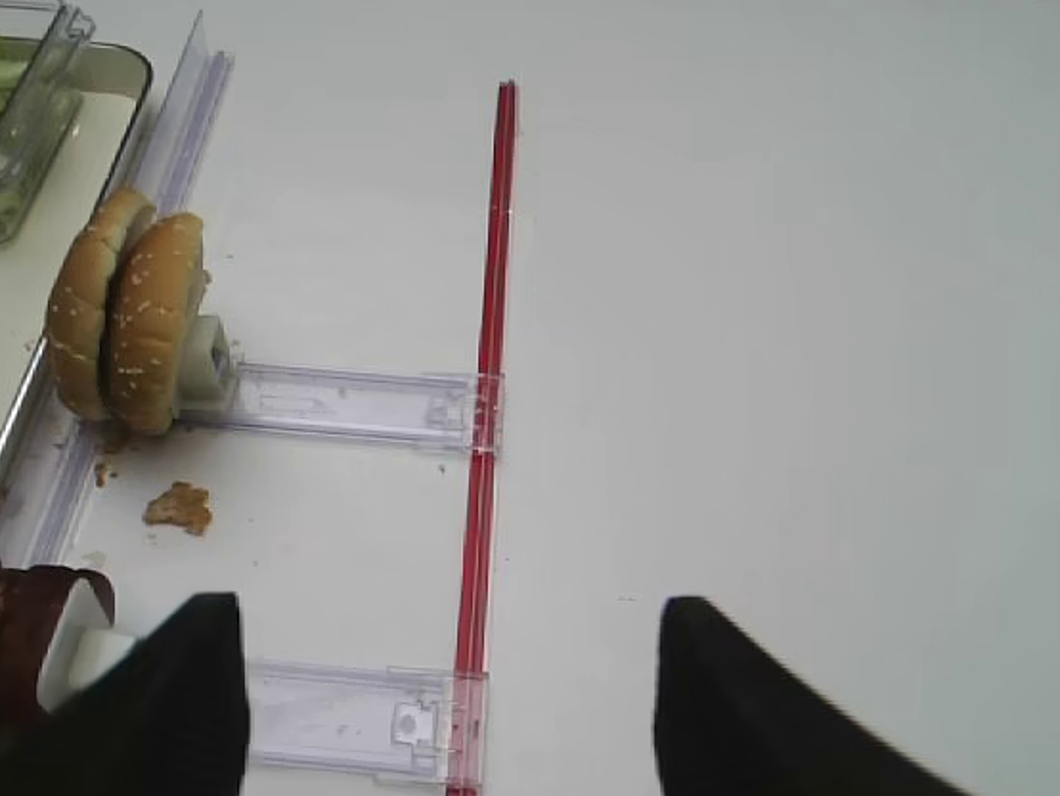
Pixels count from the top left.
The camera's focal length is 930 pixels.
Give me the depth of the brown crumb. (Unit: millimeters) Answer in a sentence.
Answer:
The distance between the camera and the brown crumb comes out to 372 millimeters.
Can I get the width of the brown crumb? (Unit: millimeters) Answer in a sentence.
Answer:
From the image, the width of the brown crumb is estimated at 25 millimeters.
